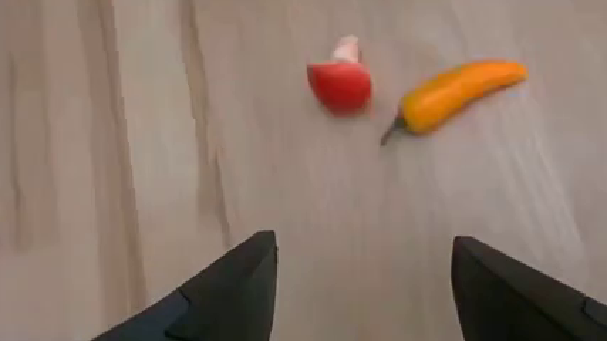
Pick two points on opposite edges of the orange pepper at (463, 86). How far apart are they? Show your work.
Real size ≈ 5.4 cm
Edge pixels: (388, 128), (510, 61)
Apparent size = sqrt((510 - 388)^2 + (128 - 61)^2) = 139 px
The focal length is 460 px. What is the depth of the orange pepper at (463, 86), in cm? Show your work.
Distance from the camera = focal length * real size / apparent size = 460 * 5.4 / 139 = 17.9 cm
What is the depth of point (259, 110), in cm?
21.2
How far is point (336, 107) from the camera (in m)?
0.192
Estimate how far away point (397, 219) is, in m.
0.187
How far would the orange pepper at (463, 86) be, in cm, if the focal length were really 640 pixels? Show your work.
Distance from the camera = focal length * real size / apparent size = 640 * 5.4 / 139 = 24.9 cm
